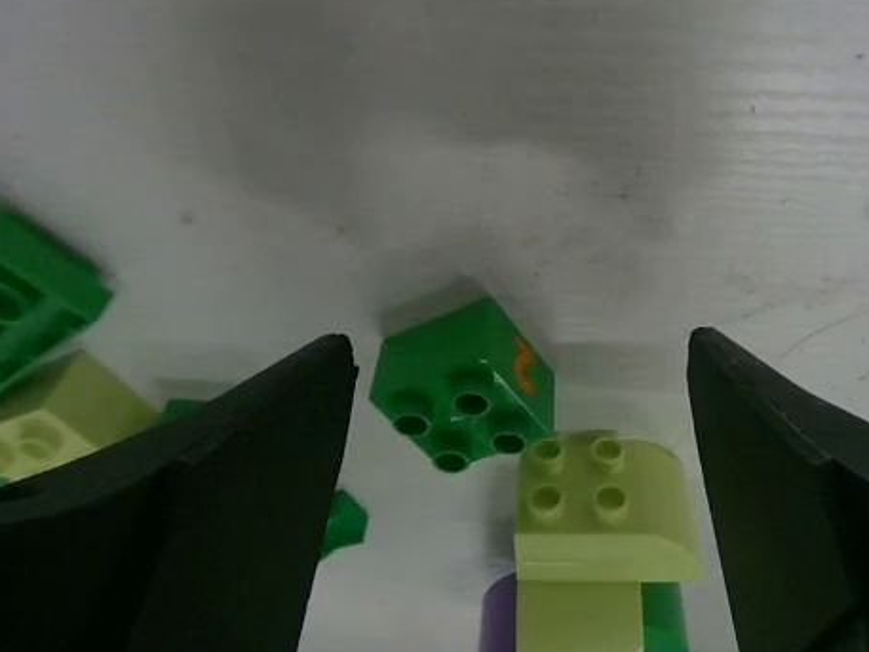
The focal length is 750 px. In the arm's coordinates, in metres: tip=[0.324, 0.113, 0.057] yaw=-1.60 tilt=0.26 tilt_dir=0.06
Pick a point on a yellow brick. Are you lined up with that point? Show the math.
Yellow brick: pixel (577, 630)
Spot straight below the gripper: (525, 269)
Offset right in the picture ≈ 0.013 m
Offset up in the picture ≈ -0.086 m
Picture right, in the arm's axes = (cos(yaw), sin(yaw)) = (cos(-1.60), sin(-1.60)) = (-0.029, -1.000)
Picture up, in the arm's axes = (-sin(yaw), cos(yaw)) = (1.000, -0.029)
Move = offset right × picture right + offset up × picture up = 0.013 × (-0.029, -1.000) + (-0.086) × (1.000, -0.029) = (-0.086, -0.011) m
Goal = tip + move = (0.324, 0.113) + (-0.086, -0.011) = (0.238, 0.102) m
Distance to move = √((-0.086)² + (-0.011)²) = 0.087 m
Lined up (within 0.02 m)? 0.087 ≥ 0.02, so no
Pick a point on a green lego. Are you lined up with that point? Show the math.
Green lego: pixel (463, 386)
Spot straight below the gripper: (525, 269)
Offset right in the picture ≈ -0.012 m
Offset up in the picture ≈ -0.017 m
Picture right, in the arm's axes = (cos(yaw), sin(yaw)) = (cos(-1.60), sin(-1.60)) = (-0.029, -1.000)
Picture up, in the arm's axes = (-sin(yaw), cos(yaw)) = (1.000, -0.029)
Move = offset right × picture right + offset up × picture up = -0.012 × (-0.029, -1.000) + (-0.017) × (1.000, -0.029) = (-0.017, 0.012) m
Goal = tip + move = (0.324, 0.113) + (-0.017, 0.012) = (0.307, 0.125) m
Distance to move = √((-0.017)² + 0.012²) = 0.021 m
Lined up (within 0.02 m)? 0.021 ≥ 0.02, so no
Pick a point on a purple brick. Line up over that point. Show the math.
Purple brick: pixel (501, 635)
Spot straight below the gripper: (525, 269)
Offset right in the picture ≈ -0.009 m
Offset up in the picture ≈ -0.125 m
Picture right, in the arm's axes = (cos(yaw), sin(yaw)) = (cos(-1.60), sin(-1.60)) = (-0.029, -1.000)
Picture up, in the arm's axes = (-sin(yaw), cos(yaw)) = (1.000, -0.029)
Move = offset right × picture right + offset up × picture up = -0.009 × (-0.029, -1.000) + (-0.125) × (1.000, -0.029) = (-0.125, 0.013) m
Goal = tip + move = (0.324, 0.113) + (-0.125, 0.013) = (0.199, 0.126) m
Distance to move = √((-0.125)² + 0.013²) = 0.126 m
Lined up already (within 0.02 m)? 0.126 ≥ 0.02, so no
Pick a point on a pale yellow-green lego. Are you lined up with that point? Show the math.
Pale yellow-green lego: pixel (603, 500)
Spot straight below the gripper: (525, 269)
Offset right in the picture ≈ 0.020 m
Offset up in the picture ≈ -0.059 m
Picture right, in the arm's axes = (cos(yaw), sin(yaw)) = (cos(-1.60), sin(-1.60)) = (-0.029, -1.000)
Picture up, in the arm's axes = (-sin(yaw), cos(yaw)) = (1.000, -0.029)
Move = offset right × picture right + offset up × picture up = 0.020 × (-0.029, -1.000) + (-0.059) × (1.000, -0.029) = (-0.060, -0.018) m
Goal = tip + move = (0.324, 0.113) + (-0.060, -0.018) = (0.264, 0.095) m
Distance to move = √((-0.060)² + (-0.018)²) = 0.063 m
Lined up (within 0.02 m)? 0.063 ≥ 0.02, so no
